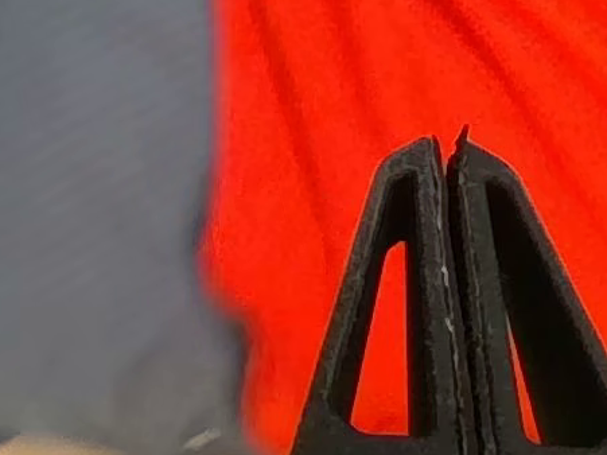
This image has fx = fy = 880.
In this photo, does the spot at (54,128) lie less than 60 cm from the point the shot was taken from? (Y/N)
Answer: Y
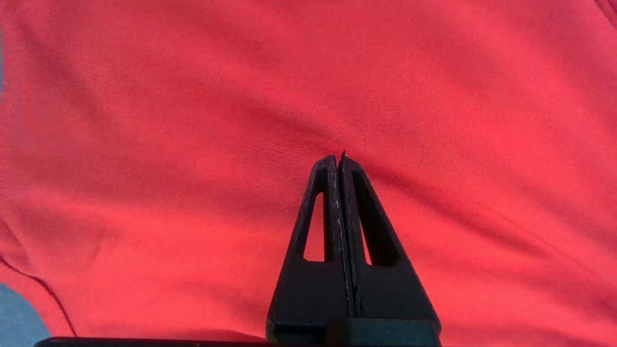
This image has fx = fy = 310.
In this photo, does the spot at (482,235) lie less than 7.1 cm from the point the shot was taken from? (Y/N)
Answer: N
